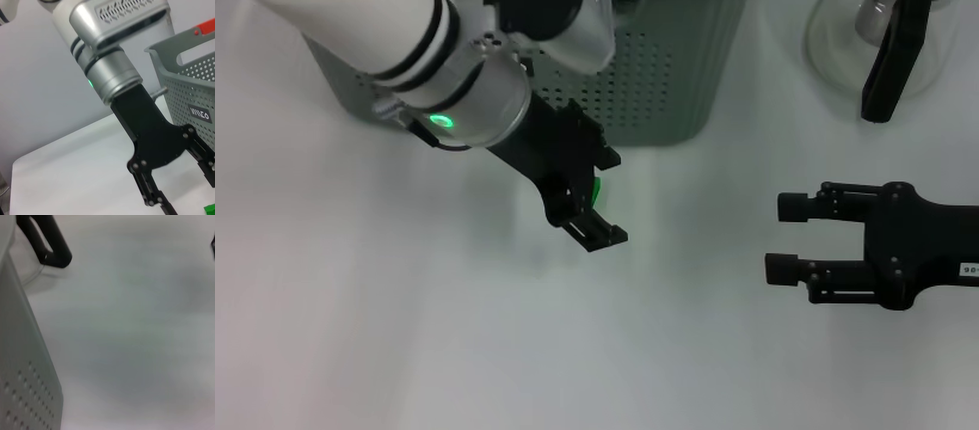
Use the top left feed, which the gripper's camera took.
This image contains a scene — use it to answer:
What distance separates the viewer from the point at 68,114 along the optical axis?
0.856 m

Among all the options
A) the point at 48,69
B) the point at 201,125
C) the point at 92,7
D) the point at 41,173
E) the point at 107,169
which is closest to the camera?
the point at 92,7

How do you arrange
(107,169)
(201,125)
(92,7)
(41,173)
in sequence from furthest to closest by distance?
(41,173)
(107,169)
(201,125)
(92,7)

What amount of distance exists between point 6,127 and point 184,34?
0.574 m

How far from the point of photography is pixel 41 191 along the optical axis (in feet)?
1.897

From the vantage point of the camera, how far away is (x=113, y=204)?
0.447 m

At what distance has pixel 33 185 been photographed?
2.017ft

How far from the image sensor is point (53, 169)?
0.651 m

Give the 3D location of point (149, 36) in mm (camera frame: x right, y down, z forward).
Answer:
(132, -226, 861)

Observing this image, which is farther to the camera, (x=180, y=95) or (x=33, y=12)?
(x=33, y=12)

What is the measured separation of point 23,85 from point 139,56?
369 millimetres

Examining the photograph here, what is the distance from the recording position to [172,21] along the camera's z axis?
838mm

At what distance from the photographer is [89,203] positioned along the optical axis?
1.559ft

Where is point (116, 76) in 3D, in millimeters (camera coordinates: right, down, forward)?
(11, -37, 319)

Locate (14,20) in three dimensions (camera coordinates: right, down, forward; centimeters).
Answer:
(-25.7, -24.1, 76.1)

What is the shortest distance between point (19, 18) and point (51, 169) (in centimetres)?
42.6

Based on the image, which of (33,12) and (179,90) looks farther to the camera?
(33,12)

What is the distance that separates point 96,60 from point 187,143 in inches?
5.79

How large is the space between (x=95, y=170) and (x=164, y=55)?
27.7 centimetres

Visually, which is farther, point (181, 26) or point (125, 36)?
point (181, 26)

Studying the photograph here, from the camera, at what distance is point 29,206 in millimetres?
540

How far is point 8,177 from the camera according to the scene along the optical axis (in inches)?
33.09

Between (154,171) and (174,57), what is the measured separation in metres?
0.228
